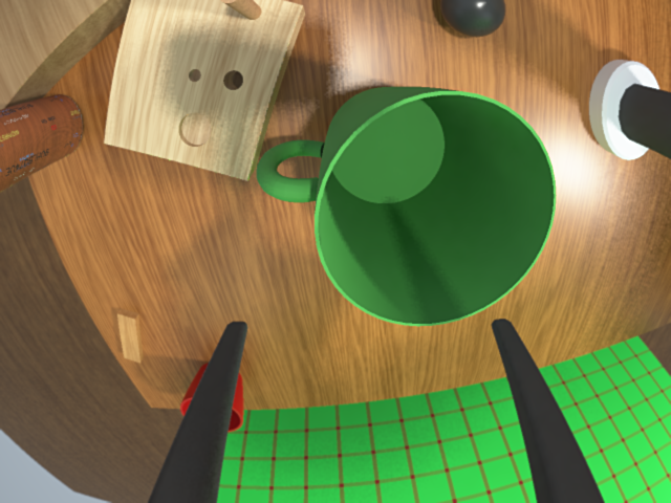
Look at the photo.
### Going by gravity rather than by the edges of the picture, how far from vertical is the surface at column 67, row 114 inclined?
roughly 0 deg

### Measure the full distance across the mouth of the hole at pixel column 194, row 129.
roughly 1 inch

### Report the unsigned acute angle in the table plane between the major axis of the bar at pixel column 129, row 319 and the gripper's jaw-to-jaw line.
roughly 73 deg

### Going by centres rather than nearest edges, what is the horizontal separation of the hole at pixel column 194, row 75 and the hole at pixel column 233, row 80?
roughly 1 inch

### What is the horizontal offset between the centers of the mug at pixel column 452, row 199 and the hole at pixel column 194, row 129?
roughly 5 inches

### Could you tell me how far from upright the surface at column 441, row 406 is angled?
roughly 0 deg

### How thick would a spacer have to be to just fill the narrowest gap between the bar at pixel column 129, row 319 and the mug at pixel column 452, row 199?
roughly 9 inches

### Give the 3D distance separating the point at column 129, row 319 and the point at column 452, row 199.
roughly 12 inches

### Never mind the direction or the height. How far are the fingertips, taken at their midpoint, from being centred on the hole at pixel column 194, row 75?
roughly 5 inches

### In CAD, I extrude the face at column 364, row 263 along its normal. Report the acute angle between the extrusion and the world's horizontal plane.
roughly 2 deg

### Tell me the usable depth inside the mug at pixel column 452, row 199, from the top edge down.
roughly 5 inches

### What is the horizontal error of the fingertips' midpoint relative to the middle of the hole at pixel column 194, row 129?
roughly 4 inches

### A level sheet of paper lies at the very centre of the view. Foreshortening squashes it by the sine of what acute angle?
roughly 60 deg

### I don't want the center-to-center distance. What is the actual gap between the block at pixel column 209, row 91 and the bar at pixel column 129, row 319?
roughly 7 inches

